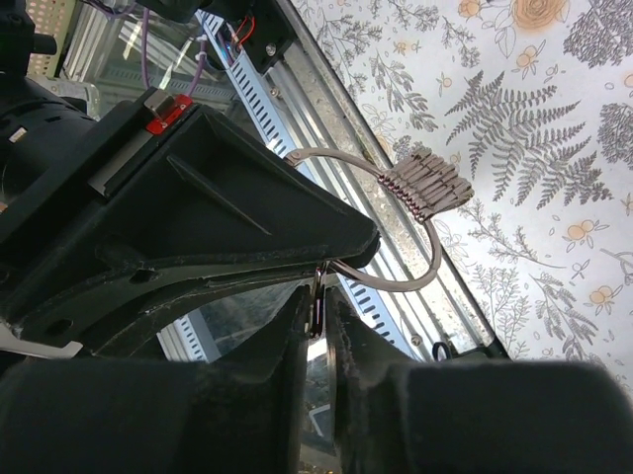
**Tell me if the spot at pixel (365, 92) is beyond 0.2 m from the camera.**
Yes.

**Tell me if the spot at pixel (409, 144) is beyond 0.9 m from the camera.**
No.

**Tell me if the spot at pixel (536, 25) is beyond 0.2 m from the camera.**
Yes.

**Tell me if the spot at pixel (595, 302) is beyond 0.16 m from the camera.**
Yes.

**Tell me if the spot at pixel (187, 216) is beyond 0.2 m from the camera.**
No.

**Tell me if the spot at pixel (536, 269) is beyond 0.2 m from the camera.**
Yes.

